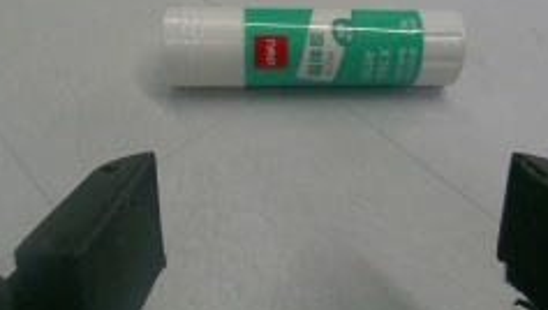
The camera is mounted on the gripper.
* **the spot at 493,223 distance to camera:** 0.146m
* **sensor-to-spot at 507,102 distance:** 0.174m
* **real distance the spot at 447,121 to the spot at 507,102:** 0.025m
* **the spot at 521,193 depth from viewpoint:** 0.090m
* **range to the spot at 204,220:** 0.143m
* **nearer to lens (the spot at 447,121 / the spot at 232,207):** the spot at 232,207
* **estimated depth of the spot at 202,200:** 0.147m
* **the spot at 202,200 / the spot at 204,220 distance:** 0.007m
